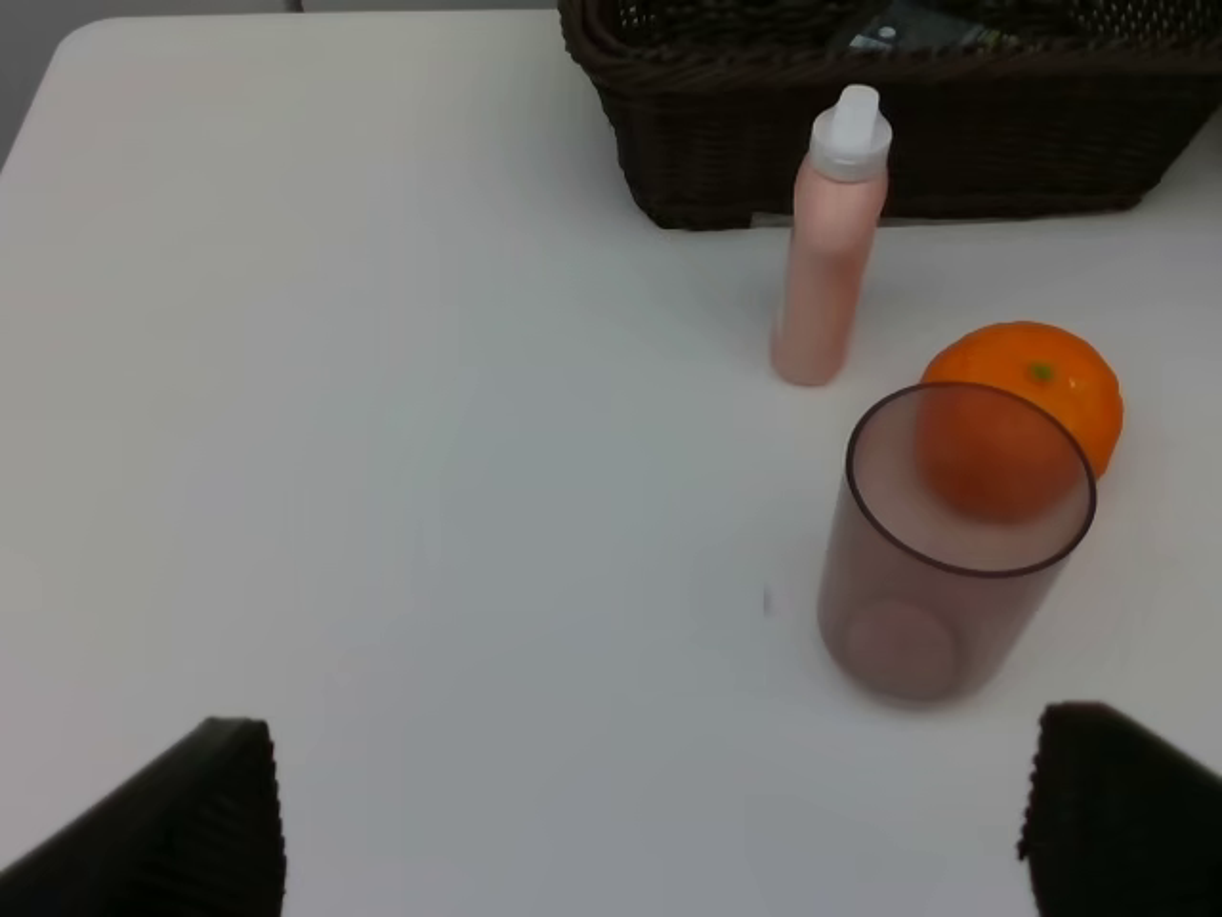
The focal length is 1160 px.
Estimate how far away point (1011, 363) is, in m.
0.421
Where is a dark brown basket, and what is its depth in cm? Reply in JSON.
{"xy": [1072, 119], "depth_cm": 48.4}
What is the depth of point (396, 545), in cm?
44.1
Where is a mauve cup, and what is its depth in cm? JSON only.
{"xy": [965, 507], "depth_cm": 37.9}
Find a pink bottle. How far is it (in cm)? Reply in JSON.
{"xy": [842, 176], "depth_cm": 41.2}
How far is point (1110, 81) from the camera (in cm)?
46.3
